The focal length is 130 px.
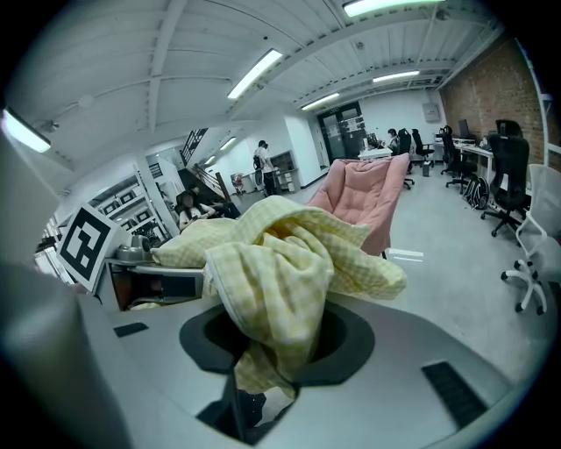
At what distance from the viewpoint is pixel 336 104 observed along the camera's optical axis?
12.172 ft

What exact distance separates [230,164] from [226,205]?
3864 mm

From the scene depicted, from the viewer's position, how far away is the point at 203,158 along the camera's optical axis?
18.934ft

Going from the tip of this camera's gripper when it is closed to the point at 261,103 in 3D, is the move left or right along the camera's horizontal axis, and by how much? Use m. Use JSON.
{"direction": "left", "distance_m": 0.484}

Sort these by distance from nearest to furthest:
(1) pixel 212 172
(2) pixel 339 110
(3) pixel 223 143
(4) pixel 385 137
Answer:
(4) pixel 385 137, (2) pixel 339 110, (3) pixel 223 143, (1) pixel 212 172

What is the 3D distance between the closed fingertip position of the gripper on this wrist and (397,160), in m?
0.924

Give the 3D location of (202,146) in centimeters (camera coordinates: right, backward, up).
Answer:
(-326.8, -480.6, 323.1)

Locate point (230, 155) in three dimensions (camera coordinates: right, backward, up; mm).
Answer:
(-2214, -5463, 2968)

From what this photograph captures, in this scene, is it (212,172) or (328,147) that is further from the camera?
(212,172)

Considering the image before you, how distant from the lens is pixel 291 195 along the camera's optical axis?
3872mm

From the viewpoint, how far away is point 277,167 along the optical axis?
4169 millimetres

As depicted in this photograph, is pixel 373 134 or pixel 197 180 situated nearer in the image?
pixel 373 134

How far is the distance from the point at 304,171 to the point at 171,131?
12.708 feet

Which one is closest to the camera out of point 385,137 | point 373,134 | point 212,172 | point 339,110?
point 373,134

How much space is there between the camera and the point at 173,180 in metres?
3.958

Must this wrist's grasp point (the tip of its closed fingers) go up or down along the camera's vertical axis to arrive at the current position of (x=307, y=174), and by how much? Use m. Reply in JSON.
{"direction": "up", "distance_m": 1.582}

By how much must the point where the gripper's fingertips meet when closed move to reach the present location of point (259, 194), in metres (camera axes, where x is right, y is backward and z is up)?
(-0.763, -4.906, 1.090)

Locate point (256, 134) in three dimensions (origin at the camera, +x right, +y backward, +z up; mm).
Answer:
(-802, -4190, 3069)

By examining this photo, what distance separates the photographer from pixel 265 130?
3.909 m

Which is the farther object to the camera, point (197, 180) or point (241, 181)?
point (197, 180)

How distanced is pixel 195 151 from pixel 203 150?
1.456 feet

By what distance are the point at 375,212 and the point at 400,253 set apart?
0.850 metres

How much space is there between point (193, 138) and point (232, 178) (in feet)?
9.183

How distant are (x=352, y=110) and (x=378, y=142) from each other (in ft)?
8.930

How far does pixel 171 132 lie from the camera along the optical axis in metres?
2.283

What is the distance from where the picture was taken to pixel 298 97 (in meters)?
3.242

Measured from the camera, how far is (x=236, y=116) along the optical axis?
3197mm
